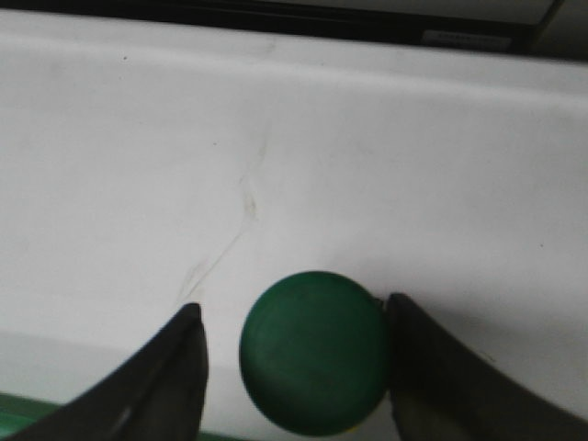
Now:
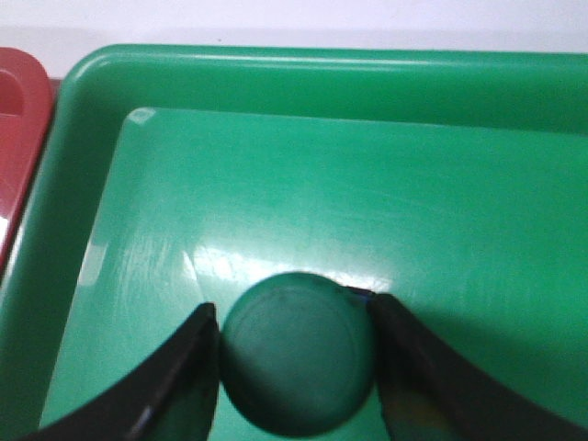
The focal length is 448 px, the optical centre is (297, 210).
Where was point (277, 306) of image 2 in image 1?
moved
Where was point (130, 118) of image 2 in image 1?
out of view
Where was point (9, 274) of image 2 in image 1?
out of view
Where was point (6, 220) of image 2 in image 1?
out of view
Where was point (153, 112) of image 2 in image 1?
out of view
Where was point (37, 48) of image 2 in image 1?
out of view
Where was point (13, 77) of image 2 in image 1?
out of view
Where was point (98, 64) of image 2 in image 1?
out of view
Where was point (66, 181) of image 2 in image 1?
out of view
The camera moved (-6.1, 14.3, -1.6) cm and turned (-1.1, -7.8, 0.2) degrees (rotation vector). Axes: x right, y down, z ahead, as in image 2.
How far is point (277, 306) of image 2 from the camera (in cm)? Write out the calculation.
Match in image 1: it moved, so can't triangulate
Depth ≈ 9.9 cm
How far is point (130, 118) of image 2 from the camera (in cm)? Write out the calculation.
Match in image 1: out of view, so can't triangulate
Depth ≈ 22.2 cm
